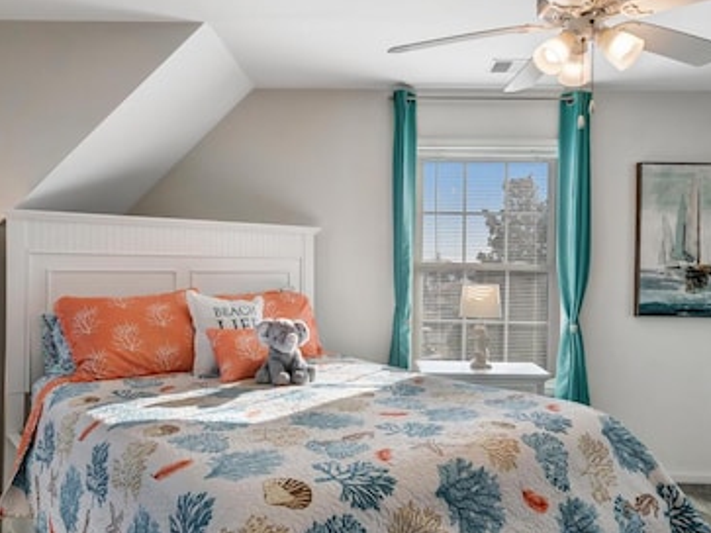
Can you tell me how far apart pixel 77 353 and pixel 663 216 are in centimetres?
334

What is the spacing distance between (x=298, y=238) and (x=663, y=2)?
7.74 feet

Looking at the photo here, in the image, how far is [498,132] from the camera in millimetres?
3835

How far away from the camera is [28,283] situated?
281 centimetres

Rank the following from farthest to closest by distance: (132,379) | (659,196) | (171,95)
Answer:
(659,196)
(171,95)
(132,379)

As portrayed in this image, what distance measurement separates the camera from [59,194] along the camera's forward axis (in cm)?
316

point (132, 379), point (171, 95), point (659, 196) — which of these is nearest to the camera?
point (132, 379)

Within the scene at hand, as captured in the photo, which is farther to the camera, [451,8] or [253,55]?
[253,55]

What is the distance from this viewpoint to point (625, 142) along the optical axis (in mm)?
3792

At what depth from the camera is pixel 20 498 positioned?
7.84 ft

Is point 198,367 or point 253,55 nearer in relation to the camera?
point 198,367

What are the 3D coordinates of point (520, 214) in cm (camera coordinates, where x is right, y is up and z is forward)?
(106, 33, 392)

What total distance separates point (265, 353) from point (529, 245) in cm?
202

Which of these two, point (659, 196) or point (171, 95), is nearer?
point (171, 95)

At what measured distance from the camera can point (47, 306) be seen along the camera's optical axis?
2871 millimetres

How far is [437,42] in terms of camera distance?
2.11m

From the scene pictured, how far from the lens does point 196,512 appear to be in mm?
1331

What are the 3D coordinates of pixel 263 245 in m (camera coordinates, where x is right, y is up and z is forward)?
(-0.54, 0.12, 3.60)

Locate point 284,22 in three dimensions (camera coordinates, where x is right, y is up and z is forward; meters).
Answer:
(-0.33, 1.13, 2.83)

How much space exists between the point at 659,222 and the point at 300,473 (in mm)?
3124

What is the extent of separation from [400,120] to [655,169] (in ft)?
5.22

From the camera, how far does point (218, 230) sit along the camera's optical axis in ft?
11.3

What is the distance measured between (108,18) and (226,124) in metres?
1.10
